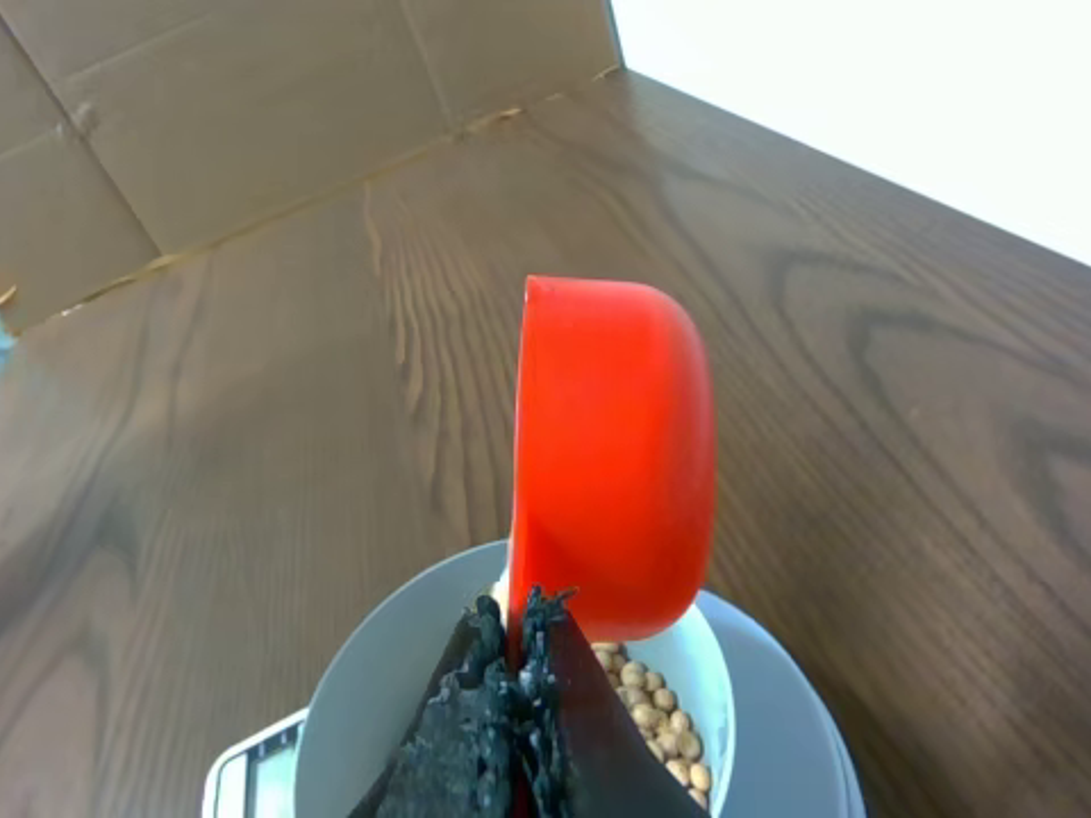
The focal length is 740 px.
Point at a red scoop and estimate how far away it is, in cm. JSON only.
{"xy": [614, 405], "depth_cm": 10.7}
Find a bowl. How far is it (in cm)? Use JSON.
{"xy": [376, 678], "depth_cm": 23.1}
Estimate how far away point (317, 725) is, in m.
0.211
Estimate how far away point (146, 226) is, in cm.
86.2
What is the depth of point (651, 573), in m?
0.106
